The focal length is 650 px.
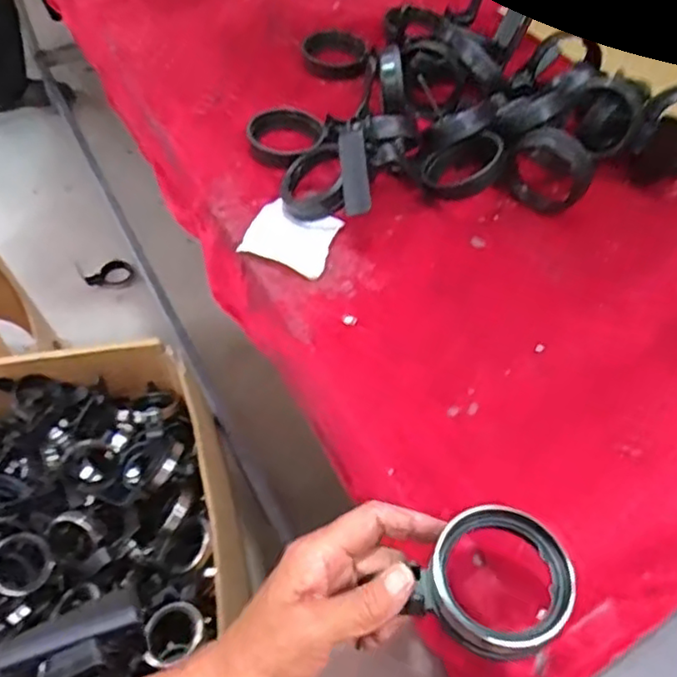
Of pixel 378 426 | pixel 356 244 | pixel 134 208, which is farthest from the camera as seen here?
pixel 134 208

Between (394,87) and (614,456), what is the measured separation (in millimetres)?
382

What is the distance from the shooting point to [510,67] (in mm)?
684

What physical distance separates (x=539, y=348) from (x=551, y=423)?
6.5cm

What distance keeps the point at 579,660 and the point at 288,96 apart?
56.7 centimetres

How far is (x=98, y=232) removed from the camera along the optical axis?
1.67m

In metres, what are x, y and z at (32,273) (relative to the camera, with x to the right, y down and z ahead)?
(-0.755, -0.161, 1.600)

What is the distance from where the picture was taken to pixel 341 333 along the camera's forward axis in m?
0.48

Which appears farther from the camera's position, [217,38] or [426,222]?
[217,38]

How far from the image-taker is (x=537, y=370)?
18.46 inches

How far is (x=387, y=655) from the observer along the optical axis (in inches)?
16.44

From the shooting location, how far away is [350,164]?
51.4 centimetres

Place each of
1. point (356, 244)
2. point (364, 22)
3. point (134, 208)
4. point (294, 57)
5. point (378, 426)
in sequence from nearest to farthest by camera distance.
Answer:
point (378, 426) < point (356, 244) < point (294, 57) < point (364, 22) < point (134, 208)

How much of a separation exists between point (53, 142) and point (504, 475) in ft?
5.34

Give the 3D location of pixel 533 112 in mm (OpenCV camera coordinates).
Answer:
(167, -193, 556)

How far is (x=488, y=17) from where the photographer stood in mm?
778

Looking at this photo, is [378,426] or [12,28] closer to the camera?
[378,426]

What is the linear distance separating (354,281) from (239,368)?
0.87 m

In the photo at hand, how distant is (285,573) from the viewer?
0.34 metres

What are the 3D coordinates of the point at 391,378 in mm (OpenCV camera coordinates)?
(38, 28, 461)

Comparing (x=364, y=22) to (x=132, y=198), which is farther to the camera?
(x=132, y=198)

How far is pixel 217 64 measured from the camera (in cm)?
69.7

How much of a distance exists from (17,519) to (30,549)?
0.143 ft
